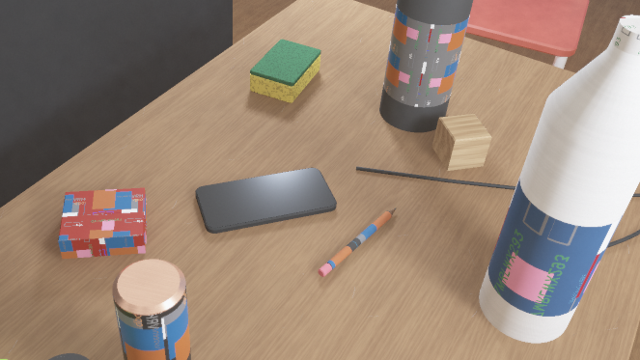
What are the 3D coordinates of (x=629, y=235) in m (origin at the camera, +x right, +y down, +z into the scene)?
(0.344, 0.062, 0.777)

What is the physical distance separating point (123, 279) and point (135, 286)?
12 mm

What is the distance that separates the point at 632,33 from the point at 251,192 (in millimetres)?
430

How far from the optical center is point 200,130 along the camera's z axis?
2.843 ft

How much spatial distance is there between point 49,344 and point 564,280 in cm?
45.5

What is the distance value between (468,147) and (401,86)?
0.115 metres

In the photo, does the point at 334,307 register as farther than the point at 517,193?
Yes

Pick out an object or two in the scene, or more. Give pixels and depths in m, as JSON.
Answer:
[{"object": "box", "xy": [103, 223], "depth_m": 0.696}, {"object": "pen", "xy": [355, 243], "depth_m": 0.729}, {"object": "bottle", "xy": [575, 186], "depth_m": 0.538}, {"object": "sponge", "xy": [285, 70], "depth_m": 0.924}]

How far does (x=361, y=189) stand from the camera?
31.76 inches

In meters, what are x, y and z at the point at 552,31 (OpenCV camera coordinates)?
(0.698, -0.446, 2.090)

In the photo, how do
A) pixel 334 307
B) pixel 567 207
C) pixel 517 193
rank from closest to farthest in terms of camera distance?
pixel 567 207 → pixel 517 193 → pixel 334 307

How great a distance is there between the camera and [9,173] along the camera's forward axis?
98.1 cm

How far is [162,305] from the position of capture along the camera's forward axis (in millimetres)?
495

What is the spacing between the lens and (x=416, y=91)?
0.858 metres

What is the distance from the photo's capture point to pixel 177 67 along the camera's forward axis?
1242mm

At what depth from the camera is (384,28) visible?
110.3 centimetres

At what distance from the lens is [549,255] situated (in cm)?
58.7
